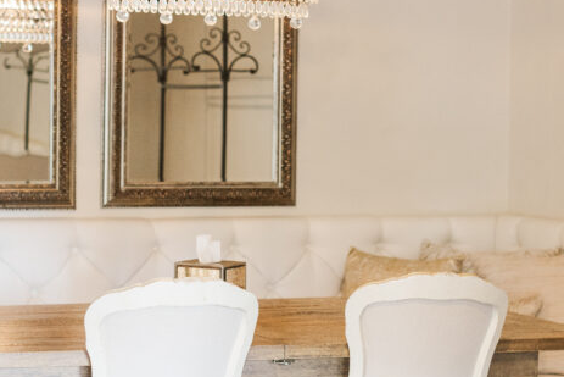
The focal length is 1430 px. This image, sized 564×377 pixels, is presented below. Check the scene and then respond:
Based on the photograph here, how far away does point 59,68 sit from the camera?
5128 mm

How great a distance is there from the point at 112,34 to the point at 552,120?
5.79 ft

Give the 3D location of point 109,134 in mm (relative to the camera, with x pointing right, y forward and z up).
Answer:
(-631, 5210, 196)

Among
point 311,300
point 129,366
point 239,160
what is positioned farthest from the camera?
point 239,160

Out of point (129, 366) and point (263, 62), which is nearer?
point (129, 366)

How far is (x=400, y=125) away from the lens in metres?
5.74

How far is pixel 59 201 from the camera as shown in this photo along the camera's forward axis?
5.17 m

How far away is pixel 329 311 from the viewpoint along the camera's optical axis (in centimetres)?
424

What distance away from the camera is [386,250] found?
5.46 metres

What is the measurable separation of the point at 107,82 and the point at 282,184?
2.62 feet

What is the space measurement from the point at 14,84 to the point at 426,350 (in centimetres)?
211

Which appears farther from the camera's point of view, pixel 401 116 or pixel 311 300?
pixel 401 116

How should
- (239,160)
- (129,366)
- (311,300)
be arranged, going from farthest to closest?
1. (239,160)
2. (311,300)
3. (129,366)

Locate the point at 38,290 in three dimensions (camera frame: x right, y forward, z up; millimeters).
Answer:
(-852, 4978, -359)

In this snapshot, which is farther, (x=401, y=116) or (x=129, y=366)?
(x=401, y=116)

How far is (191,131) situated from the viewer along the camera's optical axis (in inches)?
211

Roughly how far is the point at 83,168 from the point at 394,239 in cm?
121

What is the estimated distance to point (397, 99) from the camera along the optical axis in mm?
5726

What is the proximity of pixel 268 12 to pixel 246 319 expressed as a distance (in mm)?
932

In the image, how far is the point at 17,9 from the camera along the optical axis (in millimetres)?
5060

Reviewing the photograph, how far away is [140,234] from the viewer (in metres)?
5.10

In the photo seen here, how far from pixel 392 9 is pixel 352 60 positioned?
267 millimetres

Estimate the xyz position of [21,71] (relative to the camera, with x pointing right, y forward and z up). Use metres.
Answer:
(-0.93, 5.07, 0.42)
